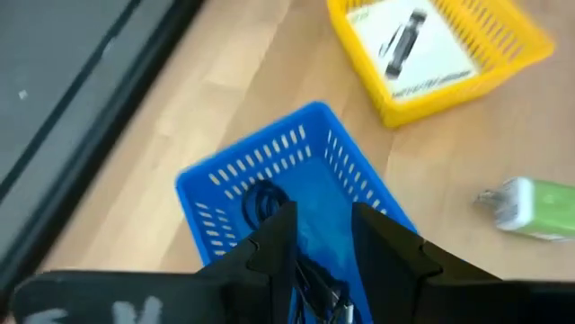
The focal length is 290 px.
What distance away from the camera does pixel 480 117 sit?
0.236 m

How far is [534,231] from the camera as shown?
0.600 feet

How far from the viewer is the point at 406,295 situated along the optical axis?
0.063 m

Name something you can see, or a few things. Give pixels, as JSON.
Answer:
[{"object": "yellow bin", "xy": [449, 82]}, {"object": "black coiled cable", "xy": [265, 202]}]

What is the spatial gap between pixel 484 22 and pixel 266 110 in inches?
7.37

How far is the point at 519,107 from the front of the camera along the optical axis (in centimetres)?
23.5

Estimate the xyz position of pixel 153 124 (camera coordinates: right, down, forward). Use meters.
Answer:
(-0.130, -0.038, 0.275)

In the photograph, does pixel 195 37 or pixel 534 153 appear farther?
pixel 195 37

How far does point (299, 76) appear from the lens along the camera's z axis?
0.275m

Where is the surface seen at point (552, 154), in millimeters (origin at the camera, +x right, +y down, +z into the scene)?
(198, -8, 218)

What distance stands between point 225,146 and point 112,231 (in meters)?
0.116

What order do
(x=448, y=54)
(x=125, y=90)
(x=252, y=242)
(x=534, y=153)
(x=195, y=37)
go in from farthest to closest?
(x=195, y=37)
(x=125, y=90)
(x=448, y=54)
(x=534, y=153)
(x=252, y=242)

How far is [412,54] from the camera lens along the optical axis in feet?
0.806

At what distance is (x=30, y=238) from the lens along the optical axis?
23.0 cm

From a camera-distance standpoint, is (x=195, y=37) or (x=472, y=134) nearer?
(x=472, y=134)

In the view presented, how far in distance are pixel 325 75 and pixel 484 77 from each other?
128 mm

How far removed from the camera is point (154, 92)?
290 millimetres

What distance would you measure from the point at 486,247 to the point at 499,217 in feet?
0.078
